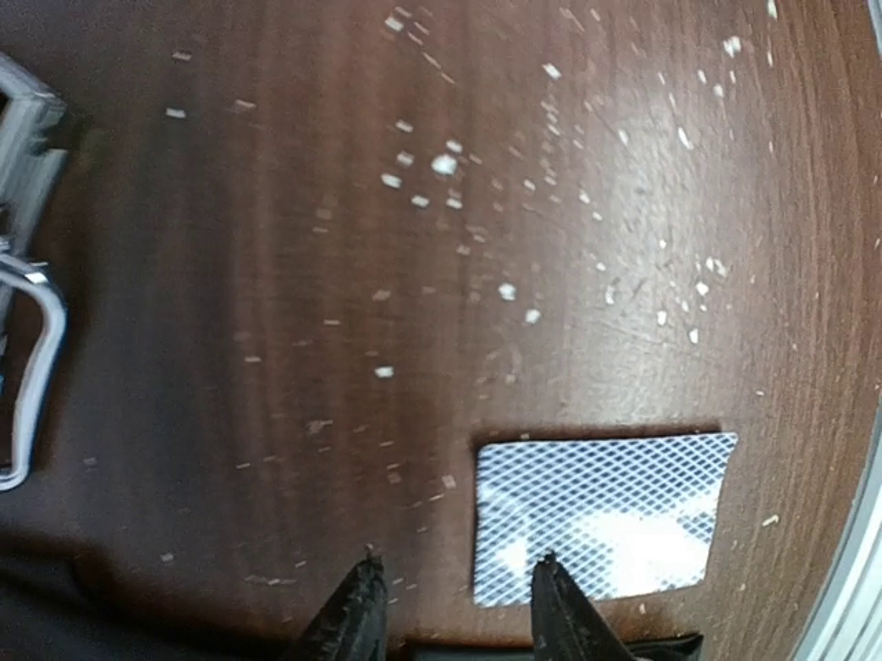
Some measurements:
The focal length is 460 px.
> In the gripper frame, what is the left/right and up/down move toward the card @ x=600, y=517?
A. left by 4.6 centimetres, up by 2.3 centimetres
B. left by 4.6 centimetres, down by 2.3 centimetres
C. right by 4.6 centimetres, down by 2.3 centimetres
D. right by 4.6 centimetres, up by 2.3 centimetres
C. right by 4.6 centimetres, down by 2.3 centimetres
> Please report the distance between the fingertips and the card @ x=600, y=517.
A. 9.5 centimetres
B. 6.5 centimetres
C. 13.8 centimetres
B. 6.5 centimetres
